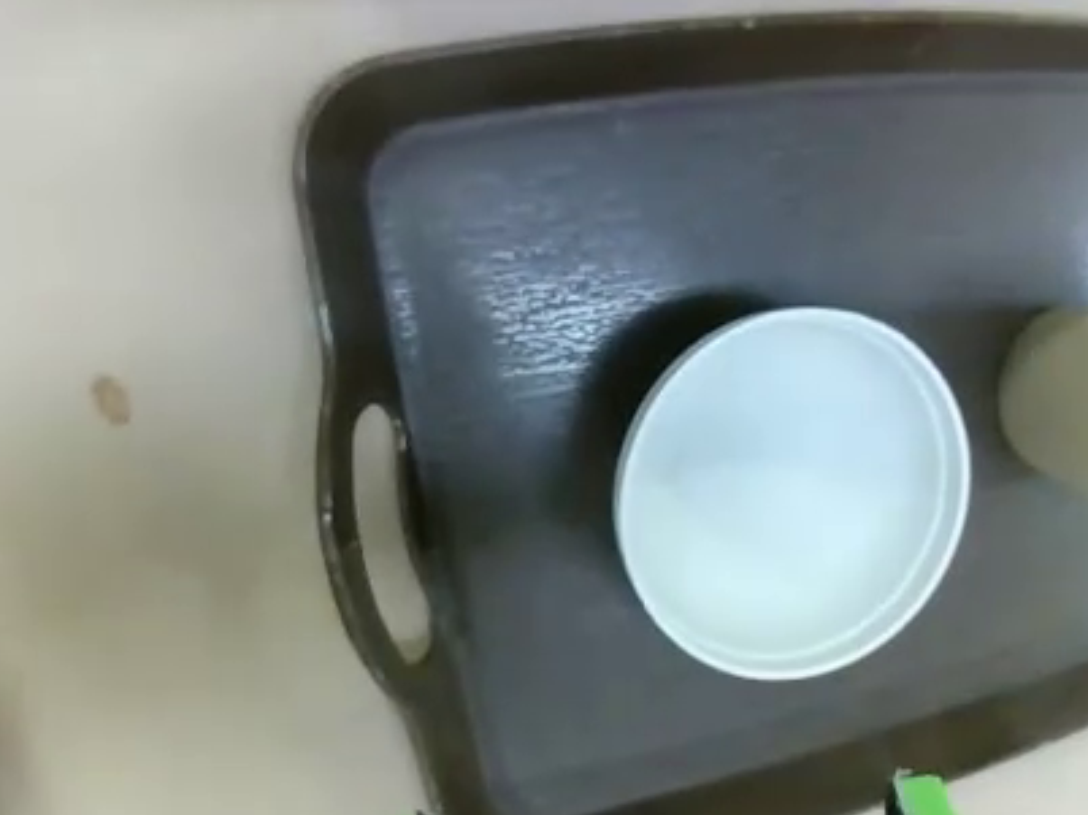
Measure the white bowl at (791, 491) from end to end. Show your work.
True size ≈ 12.2 cm
Opposite edges: (791, 310), (791, 678)
Apparent size = 678 − 310 = 368 px
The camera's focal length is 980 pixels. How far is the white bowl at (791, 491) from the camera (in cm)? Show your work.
Depth = focal length × true size ÷ apparent size = 980 × 12.2 ÷ 368 = 32.5 cm
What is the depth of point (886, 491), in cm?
33.0
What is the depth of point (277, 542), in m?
0.310
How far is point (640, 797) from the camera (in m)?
0.360
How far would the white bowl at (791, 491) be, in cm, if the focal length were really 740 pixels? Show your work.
Depth = focal length × true size ÷ apparent size = 740 × 12.2 ÷ 368 = 24.5 cm
